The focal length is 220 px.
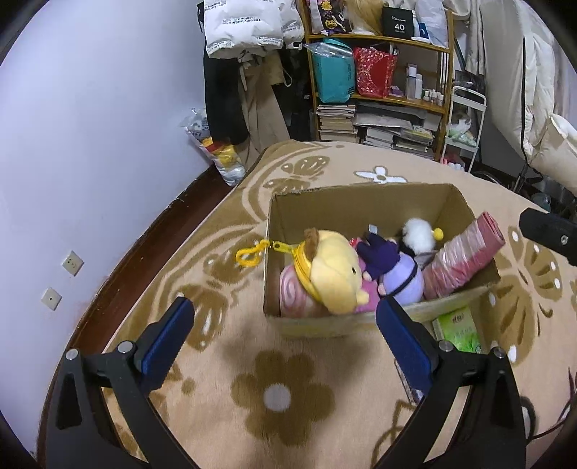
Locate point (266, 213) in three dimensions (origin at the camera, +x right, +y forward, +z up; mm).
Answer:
(-35, 410, 41)

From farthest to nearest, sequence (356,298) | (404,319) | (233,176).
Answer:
(233,176)
(356,298)
(404,319)

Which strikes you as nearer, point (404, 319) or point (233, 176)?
point (404, 319)

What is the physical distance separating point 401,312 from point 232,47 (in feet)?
2.83

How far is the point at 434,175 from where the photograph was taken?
421 millimetres

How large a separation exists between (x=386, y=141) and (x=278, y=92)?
623mm

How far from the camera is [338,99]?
90.0 cm

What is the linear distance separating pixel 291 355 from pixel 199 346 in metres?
0.13

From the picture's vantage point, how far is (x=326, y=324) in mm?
174

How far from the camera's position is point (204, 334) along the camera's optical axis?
0.890 ft

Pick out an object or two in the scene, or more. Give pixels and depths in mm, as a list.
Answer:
- yellow dog plush (337,272): 172 mm
- cardboard box (465,211): 208 mm
- white fluffy plush (419,236): 254 mm
- pink swirl cushion (291,294): 232 mm

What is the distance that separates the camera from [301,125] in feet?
3.65

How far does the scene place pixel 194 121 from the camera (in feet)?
3.10

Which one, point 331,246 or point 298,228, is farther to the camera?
point 298,228

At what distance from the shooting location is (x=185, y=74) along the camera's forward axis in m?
0.84

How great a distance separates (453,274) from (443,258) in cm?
2.3

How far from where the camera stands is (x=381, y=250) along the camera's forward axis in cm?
23.4

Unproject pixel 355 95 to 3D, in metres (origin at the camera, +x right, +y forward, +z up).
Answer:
(0.335, 0.881, 0.674)
